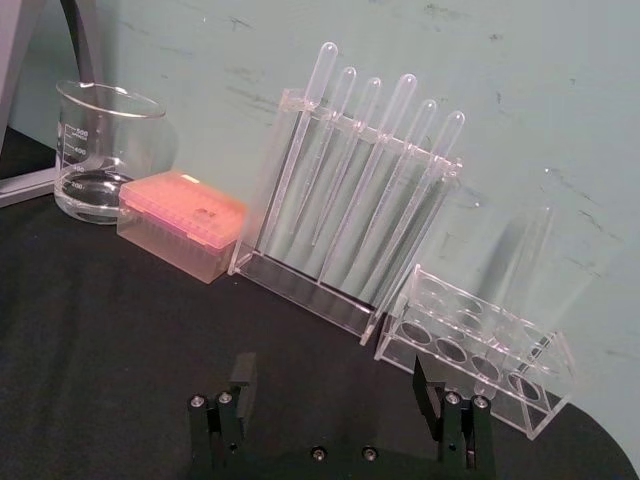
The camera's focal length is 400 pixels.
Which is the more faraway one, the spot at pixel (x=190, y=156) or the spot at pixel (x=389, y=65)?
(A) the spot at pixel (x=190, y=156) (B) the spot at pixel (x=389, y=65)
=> A
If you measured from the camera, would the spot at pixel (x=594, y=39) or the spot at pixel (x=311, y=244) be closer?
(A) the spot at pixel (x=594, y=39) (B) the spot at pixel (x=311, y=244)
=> A
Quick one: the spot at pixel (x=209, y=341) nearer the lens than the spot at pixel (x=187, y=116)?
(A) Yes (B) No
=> A
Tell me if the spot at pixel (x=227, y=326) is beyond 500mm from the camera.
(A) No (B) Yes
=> A
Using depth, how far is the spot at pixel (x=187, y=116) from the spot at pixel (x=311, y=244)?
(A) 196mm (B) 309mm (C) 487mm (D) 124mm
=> A
